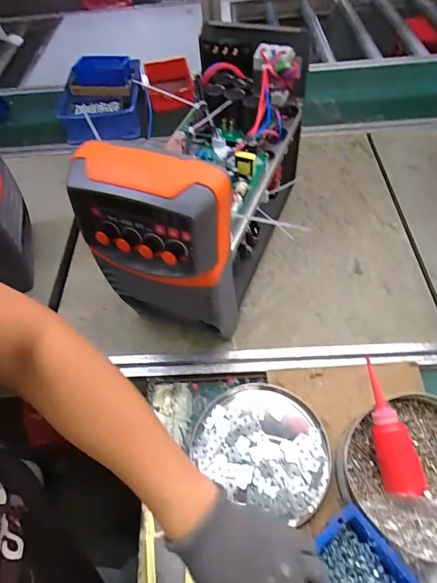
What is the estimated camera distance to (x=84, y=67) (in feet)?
3.559

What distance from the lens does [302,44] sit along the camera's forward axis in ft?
1.912

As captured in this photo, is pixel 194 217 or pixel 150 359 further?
pixel 150 359

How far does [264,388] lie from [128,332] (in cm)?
27.5

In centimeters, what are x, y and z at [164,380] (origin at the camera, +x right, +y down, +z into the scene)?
(-8.9, 14.6, 60.9)

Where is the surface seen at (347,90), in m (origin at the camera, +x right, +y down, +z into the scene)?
(0.376, -0.587, 1.090)

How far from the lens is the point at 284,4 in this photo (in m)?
1.416

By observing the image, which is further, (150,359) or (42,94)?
(42,94)

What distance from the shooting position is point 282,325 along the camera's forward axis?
2.207ft

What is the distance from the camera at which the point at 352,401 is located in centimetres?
56.0

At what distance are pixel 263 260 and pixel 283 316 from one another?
5.04 inches

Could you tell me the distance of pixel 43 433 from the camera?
3.624ft

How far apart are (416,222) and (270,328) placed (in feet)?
1.356

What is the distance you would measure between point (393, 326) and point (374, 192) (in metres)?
0.358

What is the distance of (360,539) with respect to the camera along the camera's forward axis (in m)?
0.438

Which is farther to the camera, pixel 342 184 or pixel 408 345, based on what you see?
pixel 342 184

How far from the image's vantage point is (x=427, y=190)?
34.12 inches

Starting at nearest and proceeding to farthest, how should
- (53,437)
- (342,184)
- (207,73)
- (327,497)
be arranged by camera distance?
(327,497)
(207,73)
(342,184)
(53,437)

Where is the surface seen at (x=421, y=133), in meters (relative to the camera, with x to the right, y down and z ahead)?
(0.504, -0.391, 0.925)

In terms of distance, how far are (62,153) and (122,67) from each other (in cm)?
29.2

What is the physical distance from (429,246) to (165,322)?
0.546 m

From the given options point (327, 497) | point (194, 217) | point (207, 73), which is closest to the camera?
point (194, 217)

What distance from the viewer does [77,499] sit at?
3.572 feet
